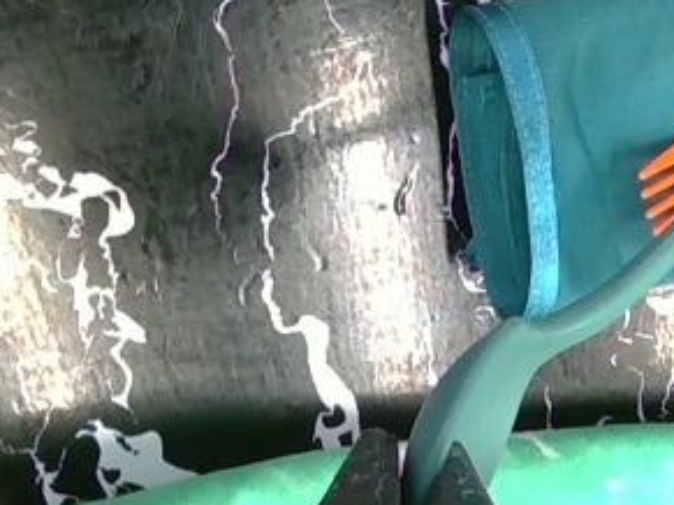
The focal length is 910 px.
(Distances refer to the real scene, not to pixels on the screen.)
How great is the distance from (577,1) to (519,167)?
41 millimetres

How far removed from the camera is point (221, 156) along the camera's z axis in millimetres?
224

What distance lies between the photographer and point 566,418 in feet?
0.882

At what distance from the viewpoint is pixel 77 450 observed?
0.777 ft

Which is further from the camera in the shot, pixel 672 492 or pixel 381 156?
pixel 672 492

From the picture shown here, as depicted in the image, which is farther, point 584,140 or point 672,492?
point 672,492

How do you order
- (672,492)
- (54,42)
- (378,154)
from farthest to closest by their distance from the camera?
(672,492), (378,154), (54,42)

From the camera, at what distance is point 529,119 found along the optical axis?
203 millimetres

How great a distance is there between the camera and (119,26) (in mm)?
211

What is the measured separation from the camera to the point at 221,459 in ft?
0.809

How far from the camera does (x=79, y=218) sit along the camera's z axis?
221 mm

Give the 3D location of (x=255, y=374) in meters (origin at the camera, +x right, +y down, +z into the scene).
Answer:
(-0.021, 0.033, 0.242)

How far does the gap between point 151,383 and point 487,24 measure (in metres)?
0.121

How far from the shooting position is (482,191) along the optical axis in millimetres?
225

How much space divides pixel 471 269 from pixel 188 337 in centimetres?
7.7

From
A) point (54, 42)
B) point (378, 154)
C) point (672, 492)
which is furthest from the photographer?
point (672, 492)

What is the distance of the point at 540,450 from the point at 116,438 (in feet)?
0.377

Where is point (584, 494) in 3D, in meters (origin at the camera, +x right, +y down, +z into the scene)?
(0.071, 0.069, 0.248)

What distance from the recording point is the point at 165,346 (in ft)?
0.769

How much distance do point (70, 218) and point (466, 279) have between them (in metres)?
0.103

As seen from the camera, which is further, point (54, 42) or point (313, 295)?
point (313, 295)

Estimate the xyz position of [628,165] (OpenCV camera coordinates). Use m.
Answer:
(0.072, -0.021, 0.220)

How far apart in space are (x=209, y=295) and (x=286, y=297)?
19mm
